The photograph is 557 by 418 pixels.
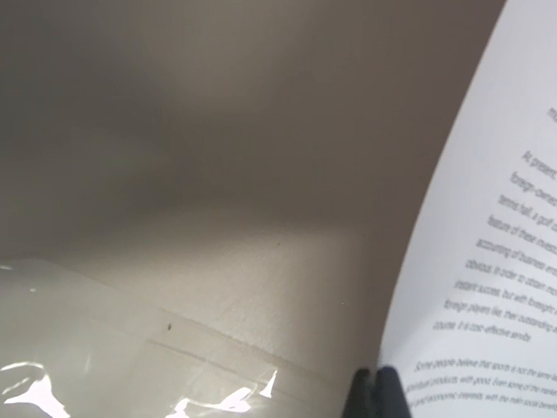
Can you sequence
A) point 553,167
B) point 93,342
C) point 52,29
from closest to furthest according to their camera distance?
point 553,167, point 52,29, point 93,342

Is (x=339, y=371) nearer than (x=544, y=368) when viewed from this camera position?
No

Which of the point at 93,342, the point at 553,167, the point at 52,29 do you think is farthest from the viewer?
the point at 93,342

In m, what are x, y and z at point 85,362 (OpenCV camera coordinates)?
(-0.056, 0.042, 0.152)

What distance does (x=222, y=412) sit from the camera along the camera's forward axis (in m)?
0.161

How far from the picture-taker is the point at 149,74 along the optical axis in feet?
0.445

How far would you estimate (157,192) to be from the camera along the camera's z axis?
14.4 centimetres

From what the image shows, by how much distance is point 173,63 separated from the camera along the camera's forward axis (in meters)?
0.135

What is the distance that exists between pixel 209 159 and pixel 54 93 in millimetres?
45

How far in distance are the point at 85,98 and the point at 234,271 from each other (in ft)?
0.219

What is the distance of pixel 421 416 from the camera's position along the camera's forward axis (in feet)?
0.453

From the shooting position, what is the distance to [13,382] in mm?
151

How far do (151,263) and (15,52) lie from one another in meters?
0.067

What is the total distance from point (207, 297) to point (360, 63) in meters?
0.089

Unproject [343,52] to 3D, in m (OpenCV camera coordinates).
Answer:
(0.022, -0.050, 0.138)

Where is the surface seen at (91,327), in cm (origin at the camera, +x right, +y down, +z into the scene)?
(-5.4, 3.2, 15.0)

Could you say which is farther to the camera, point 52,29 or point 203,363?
point 203,363

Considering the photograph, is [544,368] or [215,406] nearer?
[544,368]

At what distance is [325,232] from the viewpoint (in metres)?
0.151

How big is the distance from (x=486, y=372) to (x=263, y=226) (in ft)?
0.283

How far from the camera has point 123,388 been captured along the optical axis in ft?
0.511

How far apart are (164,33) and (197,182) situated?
0.044 meters

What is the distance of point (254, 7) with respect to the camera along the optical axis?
0.133 meters
